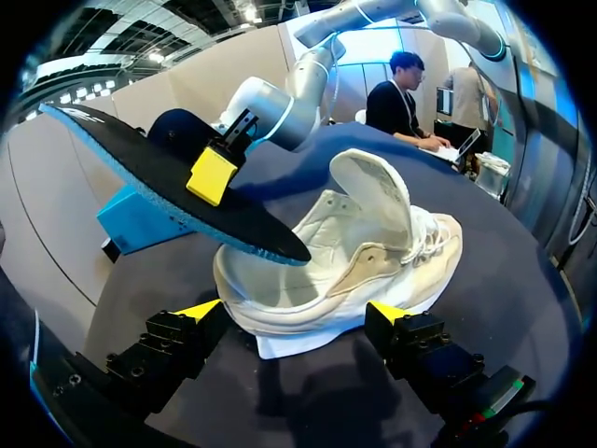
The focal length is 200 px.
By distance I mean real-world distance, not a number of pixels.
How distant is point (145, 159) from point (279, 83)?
2321 mm

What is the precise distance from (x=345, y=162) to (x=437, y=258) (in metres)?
0.139

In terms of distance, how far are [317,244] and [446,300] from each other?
17.6 cm

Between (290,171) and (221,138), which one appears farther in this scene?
(290,171)

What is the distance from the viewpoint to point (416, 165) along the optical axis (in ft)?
1.427

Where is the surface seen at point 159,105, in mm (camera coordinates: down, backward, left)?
(-1544, -1662, 1725)

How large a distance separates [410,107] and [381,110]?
0.883 feet

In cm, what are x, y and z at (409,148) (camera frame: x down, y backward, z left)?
(-26.1, -52.8, -37.0)

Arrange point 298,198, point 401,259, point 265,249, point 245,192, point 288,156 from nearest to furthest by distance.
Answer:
point 265,249 → point 401,259 → point 298,198 → point 245,192 → point 288,156

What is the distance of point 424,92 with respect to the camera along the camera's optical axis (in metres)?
1.589

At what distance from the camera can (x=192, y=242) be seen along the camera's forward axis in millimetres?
364

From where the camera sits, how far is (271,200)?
1.388 ft

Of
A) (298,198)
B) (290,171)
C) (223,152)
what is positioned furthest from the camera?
(290,171)

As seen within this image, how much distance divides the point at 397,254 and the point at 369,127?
0.861 m

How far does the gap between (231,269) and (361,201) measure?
119mm

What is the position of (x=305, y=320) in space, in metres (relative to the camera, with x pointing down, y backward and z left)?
(0.067, -0.134, -0.007)

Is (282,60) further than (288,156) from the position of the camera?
Yes

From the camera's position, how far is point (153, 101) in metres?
1.564

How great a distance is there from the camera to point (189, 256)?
0.332 metres

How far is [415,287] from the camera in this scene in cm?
16.0

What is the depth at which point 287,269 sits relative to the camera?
17.7 cm

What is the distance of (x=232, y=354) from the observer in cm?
18.4

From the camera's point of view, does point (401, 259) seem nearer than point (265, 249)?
No
